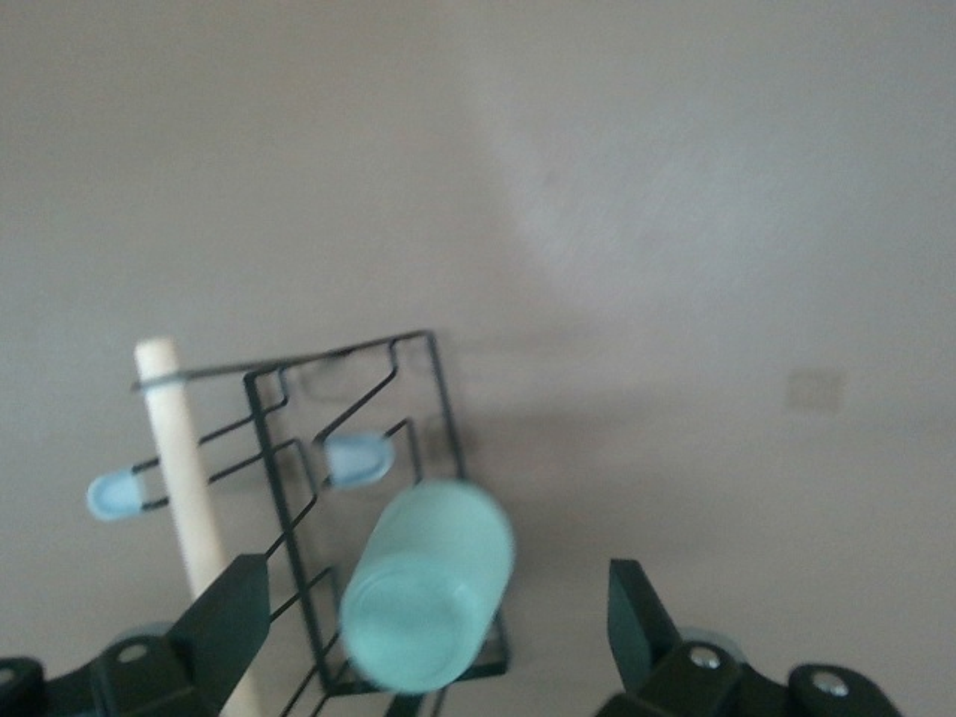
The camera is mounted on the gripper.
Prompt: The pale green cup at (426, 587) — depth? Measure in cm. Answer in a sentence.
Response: The distance between the lens and the pale green cup at (426, 587) is 21.9 centimeters.

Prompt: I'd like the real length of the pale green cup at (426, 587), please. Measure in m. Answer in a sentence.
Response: From one end to the other, the pale green cup at (426, 587) is roughly 0.106 meters.

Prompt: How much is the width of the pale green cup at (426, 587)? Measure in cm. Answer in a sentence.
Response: To grasp the pale green cup at (426, 587), the gripper must open about 6.0 centimeters.

